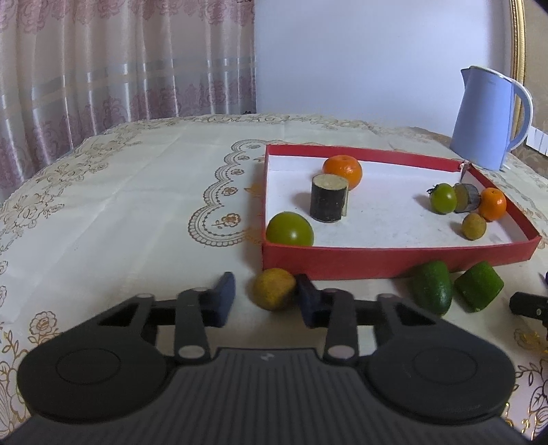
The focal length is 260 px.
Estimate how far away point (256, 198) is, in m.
0.273
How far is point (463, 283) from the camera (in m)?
0.149
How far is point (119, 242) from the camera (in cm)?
20.7
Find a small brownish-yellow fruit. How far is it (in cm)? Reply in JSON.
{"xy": [274, 286], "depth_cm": 15.0}
